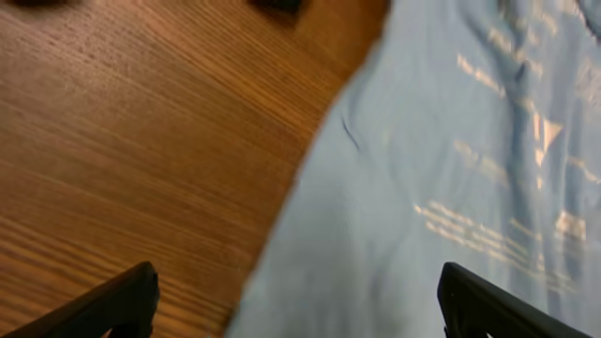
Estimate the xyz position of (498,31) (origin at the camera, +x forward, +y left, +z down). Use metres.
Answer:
(0.250, -0.163, -0.115)

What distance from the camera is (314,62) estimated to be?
20.3cm

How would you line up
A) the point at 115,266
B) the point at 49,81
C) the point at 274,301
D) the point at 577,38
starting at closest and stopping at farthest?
the point at 49,81, the point at 115,266, the point at 274,301, the point at 577,38

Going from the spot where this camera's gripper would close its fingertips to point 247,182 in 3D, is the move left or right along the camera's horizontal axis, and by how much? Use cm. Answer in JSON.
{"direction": "left", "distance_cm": 3.4}

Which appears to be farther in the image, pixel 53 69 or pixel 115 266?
pixel 115 266

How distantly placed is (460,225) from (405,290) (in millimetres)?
74

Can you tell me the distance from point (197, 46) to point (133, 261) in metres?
0.13

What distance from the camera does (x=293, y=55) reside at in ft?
0.65

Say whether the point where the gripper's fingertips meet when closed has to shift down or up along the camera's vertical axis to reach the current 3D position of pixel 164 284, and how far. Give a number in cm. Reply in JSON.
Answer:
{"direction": "down", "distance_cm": 3.7}

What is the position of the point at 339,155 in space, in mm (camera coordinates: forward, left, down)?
(217, -27, -10)

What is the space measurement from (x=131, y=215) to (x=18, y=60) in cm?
9.7

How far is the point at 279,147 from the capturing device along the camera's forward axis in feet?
0.66

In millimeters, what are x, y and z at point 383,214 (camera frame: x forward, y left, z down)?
(235, -63, 34)

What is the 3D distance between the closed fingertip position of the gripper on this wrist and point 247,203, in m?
0.11

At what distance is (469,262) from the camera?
270mm

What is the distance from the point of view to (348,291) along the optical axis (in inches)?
9.15

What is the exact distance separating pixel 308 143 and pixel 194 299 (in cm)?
12.7

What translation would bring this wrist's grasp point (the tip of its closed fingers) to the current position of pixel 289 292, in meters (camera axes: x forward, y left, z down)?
(0.122, 0.007, 0.054)

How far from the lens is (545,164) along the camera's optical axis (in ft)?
0.94

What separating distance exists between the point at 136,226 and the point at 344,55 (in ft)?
0.57

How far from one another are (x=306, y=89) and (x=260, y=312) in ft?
0.51

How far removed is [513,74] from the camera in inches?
10.27

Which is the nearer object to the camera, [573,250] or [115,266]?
[115,266]

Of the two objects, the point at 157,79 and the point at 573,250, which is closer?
the point at 157,79

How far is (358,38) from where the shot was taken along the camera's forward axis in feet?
0.69

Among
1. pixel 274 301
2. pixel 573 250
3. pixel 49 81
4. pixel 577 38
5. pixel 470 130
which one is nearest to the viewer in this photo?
pixel 49 81

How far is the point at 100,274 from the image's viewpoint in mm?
177
